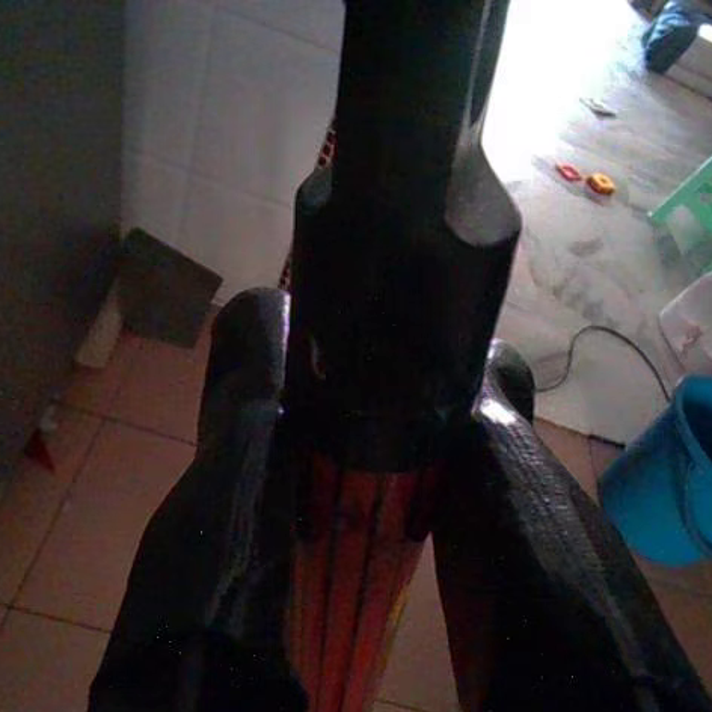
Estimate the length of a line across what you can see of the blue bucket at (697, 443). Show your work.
Real span ≈ 28.0 cm
Endpoints: (697, 376), (697, 561)
Apparent span = 561 - 376 = 185 px
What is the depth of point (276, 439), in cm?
7.1
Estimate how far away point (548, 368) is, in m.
1.201
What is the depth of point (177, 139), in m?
0.820
